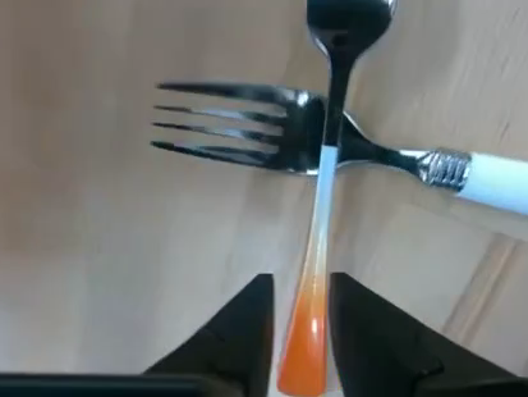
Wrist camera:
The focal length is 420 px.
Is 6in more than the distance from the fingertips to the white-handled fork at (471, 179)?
Yes.
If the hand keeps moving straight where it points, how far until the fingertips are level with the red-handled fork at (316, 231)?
Projected onto the approach axis, the distance from the fingertips to the red-handled fork at (316, 231) comes to 0.3in.
